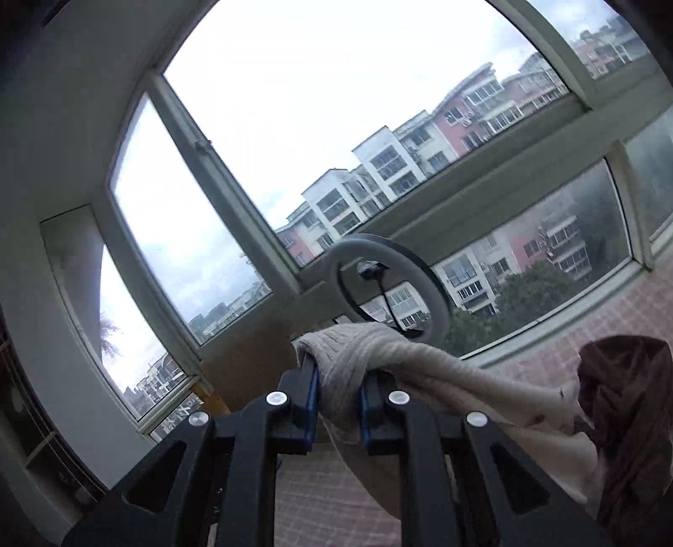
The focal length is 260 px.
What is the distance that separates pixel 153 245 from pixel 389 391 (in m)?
1.089

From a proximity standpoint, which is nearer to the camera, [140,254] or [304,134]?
[304,134]

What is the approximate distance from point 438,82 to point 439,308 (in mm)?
456

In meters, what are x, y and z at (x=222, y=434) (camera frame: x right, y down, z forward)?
(-0.034, 0.047, 0.062)

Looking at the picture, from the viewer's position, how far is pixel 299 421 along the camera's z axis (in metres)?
0.072

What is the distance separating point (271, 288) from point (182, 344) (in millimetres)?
640

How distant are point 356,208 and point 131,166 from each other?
0.978 m

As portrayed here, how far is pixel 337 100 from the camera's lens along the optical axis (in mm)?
473

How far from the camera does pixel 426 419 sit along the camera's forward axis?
66mm

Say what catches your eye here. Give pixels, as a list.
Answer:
- brown garment [622,404]

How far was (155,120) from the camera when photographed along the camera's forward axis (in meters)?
0.629

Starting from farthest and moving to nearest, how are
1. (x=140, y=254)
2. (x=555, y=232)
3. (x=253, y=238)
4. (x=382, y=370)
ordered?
(x=140, y=254) > (x=253, y=238) > (x=555, y=232) > (x=382, y=370)

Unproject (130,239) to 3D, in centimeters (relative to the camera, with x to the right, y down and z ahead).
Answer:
(-88.8, -17.4, 84.6)

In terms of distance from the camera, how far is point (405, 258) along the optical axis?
334 mm

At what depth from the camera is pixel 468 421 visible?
0.207 feet

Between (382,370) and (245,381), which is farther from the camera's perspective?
(245,381)

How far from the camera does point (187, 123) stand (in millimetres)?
572

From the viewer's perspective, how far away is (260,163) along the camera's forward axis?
0.590 m
